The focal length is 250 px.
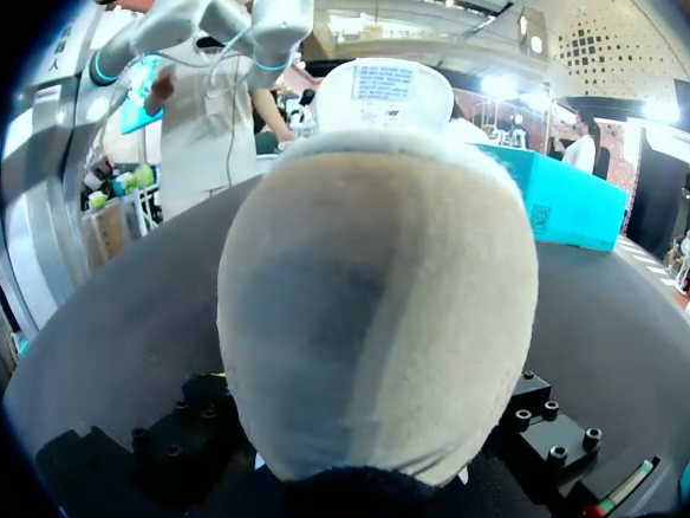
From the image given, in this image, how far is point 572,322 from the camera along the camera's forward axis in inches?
5.86

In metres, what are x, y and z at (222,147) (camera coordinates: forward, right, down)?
(0.729, -0.430, -0.389)

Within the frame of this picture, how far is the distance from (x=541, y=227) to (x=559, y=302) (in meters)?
0.19

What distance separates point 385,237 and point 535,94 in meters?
6.04

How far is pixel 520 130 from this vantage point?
9.954 ft

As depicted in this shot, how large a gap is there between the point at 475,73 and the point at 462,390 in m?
6.08

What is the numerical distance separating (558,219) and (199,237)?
564 millimetres

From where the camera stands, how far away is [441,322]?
0.04m

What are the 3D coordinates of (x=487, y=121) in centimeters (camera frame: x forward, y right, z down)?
(384.2, 276.5, -283.5)

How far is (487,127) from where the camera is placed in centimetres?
389.7

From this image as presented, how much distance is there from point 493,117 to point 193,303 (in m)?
5.49

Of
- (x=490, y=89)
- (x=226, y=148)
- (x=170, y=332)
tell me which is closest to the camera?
(x=170, y=332)

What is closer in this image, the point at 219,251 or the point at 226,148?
the point at 219,251

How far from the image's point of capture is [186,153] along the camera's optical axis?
0.65 m

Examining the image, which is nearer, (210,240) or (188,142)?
(210,240)

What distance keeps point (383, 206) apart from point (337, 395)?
3.4 cm

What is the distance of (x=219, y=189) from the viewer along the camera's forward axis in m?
0.79

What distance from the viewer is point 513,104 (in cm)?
342.3

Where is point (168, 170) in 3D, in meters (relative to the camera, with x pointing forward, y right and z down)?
(0.650, -0.605, -0.303)

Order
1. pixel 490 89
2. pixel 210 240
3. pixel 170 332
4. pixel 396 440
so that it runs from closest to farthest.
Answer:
pixel 396 440 < pixel 170 332 < pixel 210 240 < pixel 490 89

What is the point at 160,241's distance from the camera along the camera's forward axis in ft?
1.05

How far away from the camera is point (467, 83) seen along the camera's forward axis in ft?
12.69
